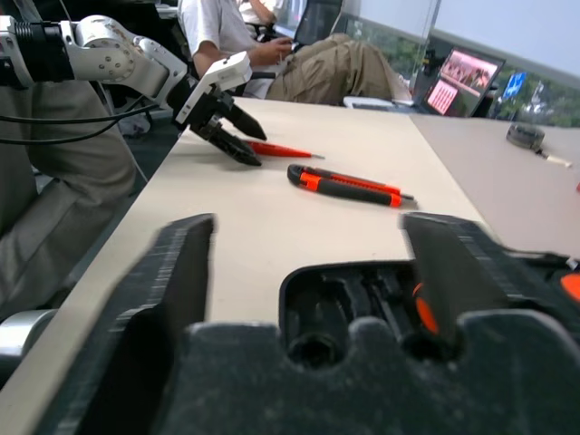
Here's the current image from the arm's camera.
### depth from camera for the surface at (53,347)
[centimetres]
22.7 centimetres

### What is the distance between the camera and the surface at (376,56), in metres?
1.304 metres

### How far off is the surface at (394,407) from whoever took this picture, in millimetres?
47 millimetres

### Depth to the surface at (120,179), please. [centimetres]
63.9 centimetres

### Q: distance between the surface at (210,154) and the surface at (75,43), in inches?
7.6 inches

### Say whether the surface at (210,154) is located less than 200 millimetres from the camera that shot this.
no

